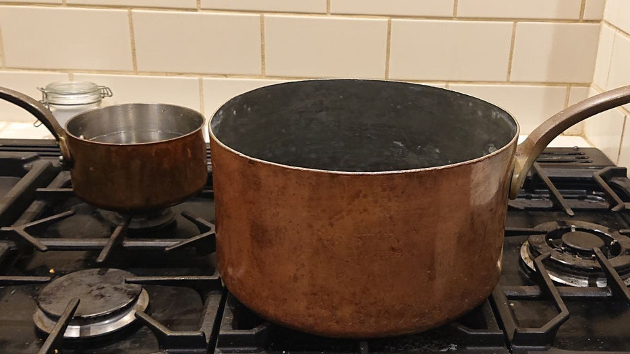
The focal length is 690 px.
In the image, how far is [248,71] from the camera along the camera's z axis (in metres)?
1.17

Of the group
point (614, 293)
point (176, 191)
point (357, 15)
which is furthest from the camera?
point (357, 15)

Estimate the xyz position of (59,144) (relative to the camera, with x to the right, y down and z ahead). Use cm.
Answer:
(-31, -4, 87)

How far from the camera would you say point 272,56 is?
1.16 meters

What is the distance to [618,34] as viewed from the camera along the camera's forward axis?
3.47ft

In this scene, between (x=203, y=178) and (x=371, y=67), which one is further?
(x=371, y=67)

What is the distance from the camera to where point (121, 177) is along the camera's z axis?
0.84 meters

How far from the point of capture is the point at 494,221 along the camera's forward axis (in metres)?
0.63

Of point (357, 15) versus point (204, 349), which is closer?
point (204, 349)

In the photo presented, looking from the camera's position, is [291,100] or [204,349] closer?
[204,349]

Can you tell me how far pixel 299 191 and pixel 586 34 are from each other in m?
0.77

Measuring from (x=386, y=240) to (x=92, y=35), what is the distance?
775 millimetres

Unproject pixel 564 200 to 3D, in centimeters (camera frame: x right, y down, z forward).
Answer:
(35, 3, 96)

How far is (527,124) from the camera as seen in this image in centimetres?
119

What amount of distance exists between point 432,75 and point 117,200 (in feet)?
1.86

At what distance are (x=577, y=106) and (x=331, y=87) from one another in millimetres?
287

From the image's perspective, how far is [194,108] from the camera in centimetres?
121

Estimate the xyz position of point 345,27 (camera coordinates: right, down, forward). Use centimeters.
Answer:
(5, -25, 114)

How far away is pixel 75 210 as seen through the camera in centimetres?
96

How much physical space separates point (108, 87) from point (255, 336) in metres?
0.68

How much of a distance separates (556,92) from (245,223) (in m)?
0.75

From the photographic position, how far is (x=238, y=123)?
2.52 feet

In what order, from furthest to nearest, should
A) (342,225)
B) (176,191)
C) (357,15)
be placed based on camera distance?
(357,15) → (176,191) → (342,225)
